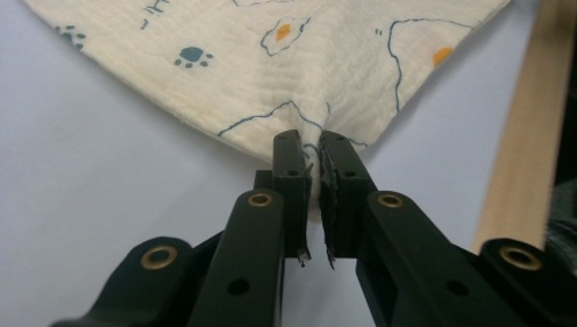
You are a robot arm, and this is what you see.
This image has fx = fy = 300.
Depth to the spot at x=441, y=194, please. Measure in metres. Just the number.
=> 0.146
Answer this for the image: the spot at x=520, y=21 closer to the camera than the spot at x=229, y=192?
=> no
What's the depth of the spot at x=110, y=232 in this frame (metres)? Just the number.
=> 0.110
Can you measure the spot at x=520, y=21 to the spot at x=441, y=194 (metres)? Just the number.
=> 0.207
